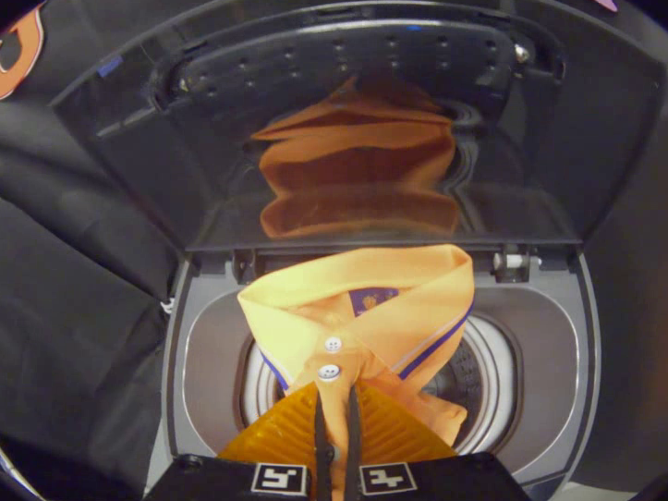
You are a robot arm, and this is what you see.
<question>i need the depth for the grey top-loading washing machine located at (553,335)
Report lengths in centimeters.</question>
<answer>~17.2 cm.</answer>
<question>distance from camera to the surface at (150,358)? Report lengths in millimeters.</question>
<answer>~960 mm.</answer>
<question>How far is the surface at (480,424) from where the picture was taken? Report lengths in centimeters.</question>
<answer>~16.2 cm.</answer>
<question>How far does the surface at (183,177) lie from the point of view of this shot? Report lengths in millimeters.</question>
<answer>~163 mm.</answer>
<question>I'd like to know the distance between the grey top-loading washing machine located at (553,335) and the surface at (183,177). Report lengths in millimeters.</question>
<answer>~289 mm.</answer>
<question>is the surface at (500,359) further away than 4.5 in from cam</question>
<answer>Yes.</answer>
